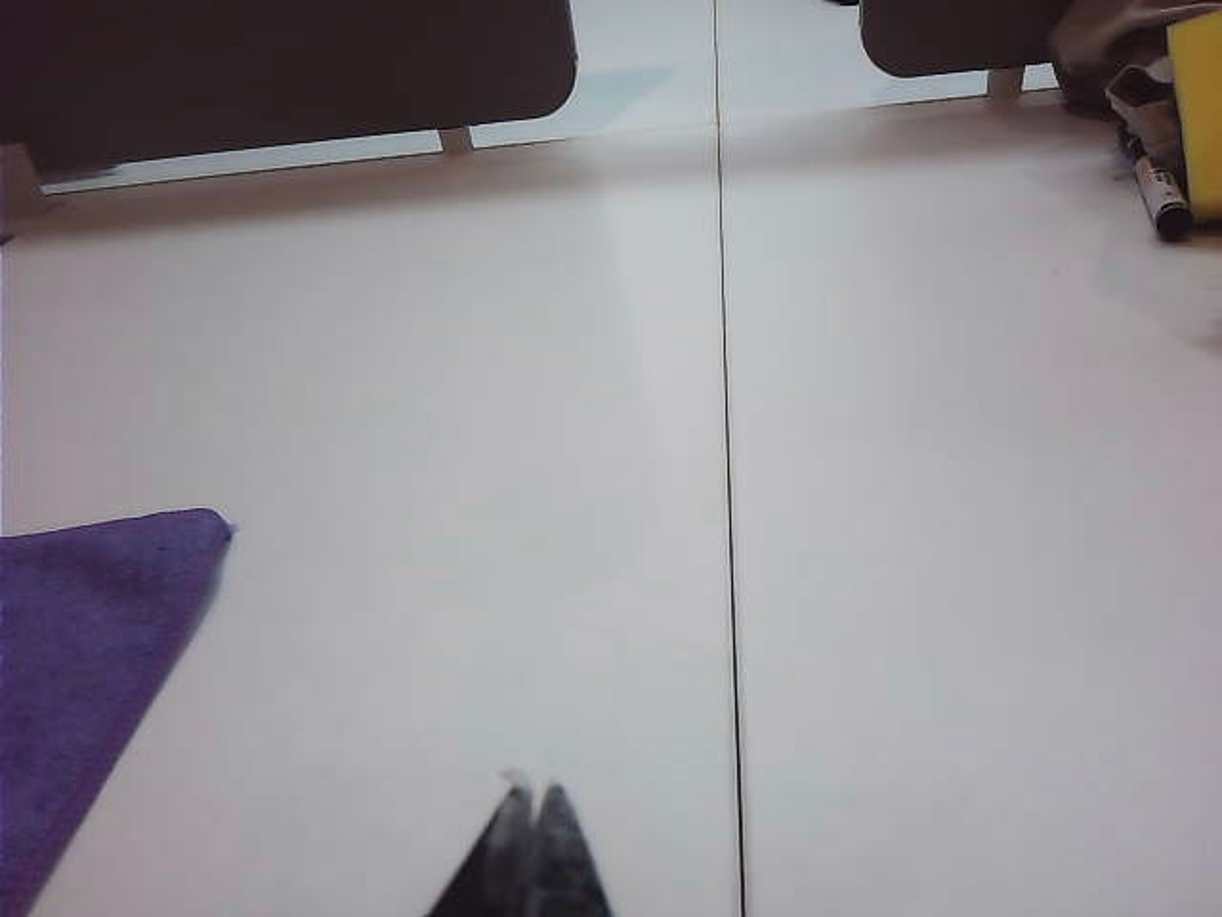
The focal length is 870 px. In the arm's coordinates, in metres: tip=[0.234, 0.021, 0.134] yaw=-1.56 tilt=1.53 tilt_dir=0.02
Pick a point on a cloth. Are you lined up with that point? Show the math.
Cloth: pixel (104, 600)
Where the gripper would land if lowered straight down: below the picture
Error right in the picture ~ -0.192 m
Error up in the picture ~ 0.164 m
Picture right, in the arm's axes = (cos(yaw), sin(yaw)) = (cos(-1.56), sin(-1.56)) = (0.011, -1.000)
Picture up, in the arm's axes = (-sin(yaw), cos(yaw)) = (1.000, 0.011)
Move = error right * picture right + error up * picture up = -0.192 * (0.011, -1.000) + 0.164 * (1.000, 0.011) = (0.162, 0.194) m
New position = tip + move = (0.234, 0.021) + (0.162, 0.194) = (0.396, 0.215) m
Distance to move = sqrt(0.162**2 + 0.194**2) = 0.253 m
Lined up (within 0.02 m)? 0.253 >= 0.02, so no
